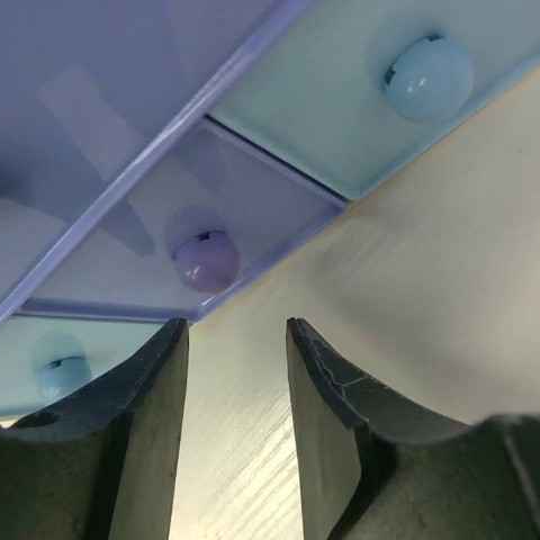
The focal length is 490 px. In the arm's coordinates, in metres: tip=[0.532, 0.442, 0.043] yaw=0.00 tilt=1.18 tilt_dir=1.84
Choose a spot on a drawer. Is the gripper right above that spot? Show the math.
Drawer: pixel (307, 104)
Spot straight below the gripper: (235, 326)
Gap right in the image ≈ 0.043 m
Gap up in the image ≈ 0.044 m
Image right, in the arm's axes = (cos(yaw), sin(yaw)) = (cos(0.00), sin(0.00)) = (1.000, 0.000)
Image up, in the arm's axes = (-sin(yaw), cos(yaw)) = (0.000, 1.000)
Move = gap right · image right + gap up · image up = 0.043 · (1.000, 0.000) + 0.044 · (0.000, 1.000) = (0.043, 0.044) m
New position = tip + move = (0.532, 0.442) + (0.043, 0.044) = (0.575, 0.486) m
Length of the move = √(0.043² + 0.044²) = 0.062 m
Lined up (within 0.02 m)? 0.062 ≥ 0.02, so no
